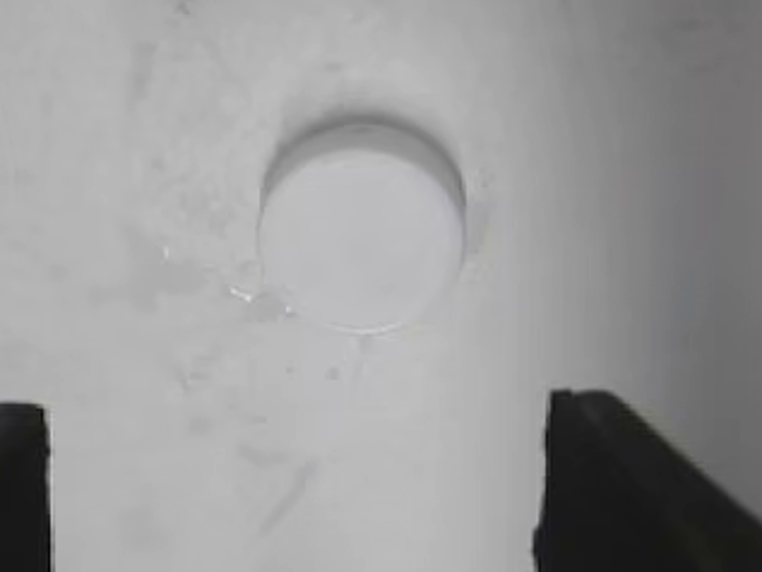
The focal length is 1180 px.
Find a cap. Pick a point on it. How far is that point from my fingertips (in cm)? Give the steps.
Where the fingertips would meet: at (299, 485), depth ≈ 12.1 cm
Cap: at (361, 227), depth ≈ 22.0 cm
Forward = object depth - fingertip depth = 22.0 - 12.1 = 9.9 cm
Right of the fingertips ≈ 1.1 cm
Down from the fingertips ≈ -2.8 cm
Straight-line distance = √(forward² + right² + down²) = √(9.9² + 1.1² + (-2.8)²) = 10.3 cm
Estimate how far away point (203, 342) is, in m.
0.239
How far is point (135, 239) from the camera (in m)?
0.230
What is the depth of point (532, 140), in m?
0.214
